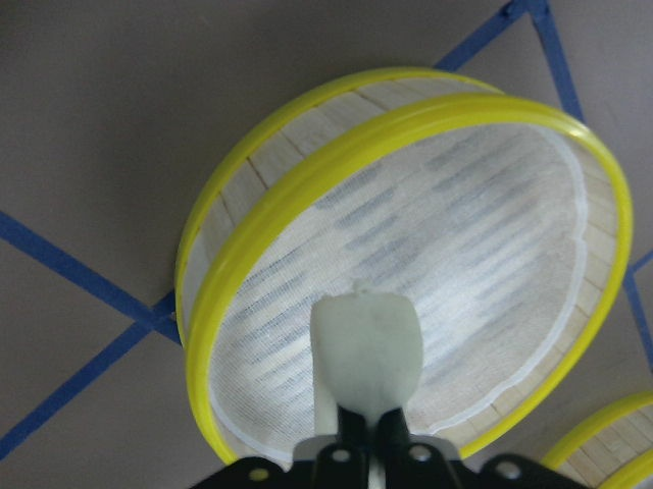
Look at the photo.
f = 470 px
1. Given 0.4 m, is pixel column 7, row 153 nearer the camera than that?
yes
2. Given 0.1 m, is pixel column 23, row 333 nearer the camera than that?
no
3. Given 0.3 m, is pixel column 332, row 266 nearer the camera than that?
yes
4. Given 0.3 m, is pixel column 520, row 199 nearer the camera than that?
yes
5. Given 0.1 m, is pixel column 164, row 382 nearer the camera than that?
no
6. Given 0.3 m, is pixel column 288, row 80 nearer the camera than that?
yes
